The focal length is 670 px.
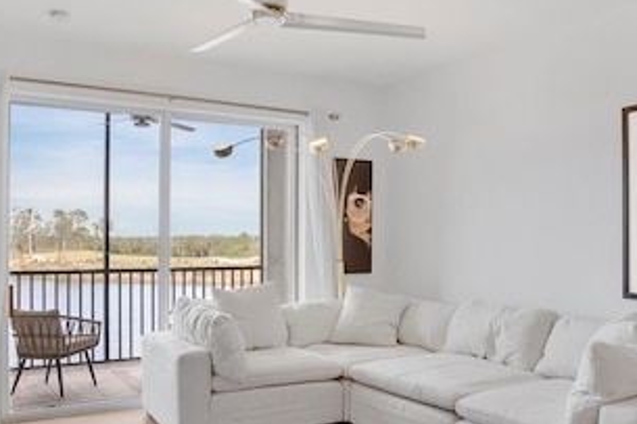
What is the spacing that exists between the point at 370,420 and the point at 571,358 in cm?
125

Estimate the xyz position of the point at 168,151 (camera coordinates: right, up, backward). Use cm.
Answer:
(-115, 46, -532)

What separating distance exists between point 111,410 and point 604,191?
3.73 meters

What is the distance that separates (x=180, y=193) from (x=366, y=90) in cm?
190

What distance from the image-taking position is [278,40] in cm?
475

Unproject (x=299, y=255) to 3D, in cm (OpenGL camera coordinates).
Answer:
(-15, -38, -576)

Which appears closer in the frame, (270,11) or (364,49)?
(270,11)

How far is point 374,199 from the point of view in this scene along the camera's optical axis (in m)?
6.00

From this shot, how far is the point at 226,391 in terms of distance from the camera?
396cm

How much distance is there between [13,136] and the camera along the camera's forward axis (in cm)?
493

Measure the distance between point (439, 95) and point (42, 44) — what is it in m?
2.95

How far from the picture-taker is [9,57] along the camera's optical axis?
4755mm

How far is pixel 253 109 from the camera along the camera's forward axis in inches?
216

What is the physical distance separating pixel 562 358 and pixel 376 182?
2.73 metres

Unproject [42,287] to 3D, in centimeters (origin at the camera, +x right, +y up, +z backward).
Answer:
(-219, -61, -552)

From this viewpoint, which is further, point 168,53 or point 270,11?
point 168,53

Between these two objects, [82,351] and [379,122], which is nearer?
[82,351]

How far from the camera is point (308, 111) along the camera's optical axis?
5685 mm

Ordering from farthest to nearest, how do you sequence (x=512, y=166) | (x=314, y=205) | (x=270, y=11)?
(x=314, y=205) → (x=512, y=166) → (x=270, y=11)

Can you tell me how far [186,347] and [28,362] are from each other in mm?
1920

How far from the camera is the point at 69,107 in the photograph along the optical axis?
5055 millimetres

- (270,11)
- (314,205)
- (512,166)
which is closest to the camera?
(270,11)

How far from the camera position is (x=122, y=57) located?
201 inches
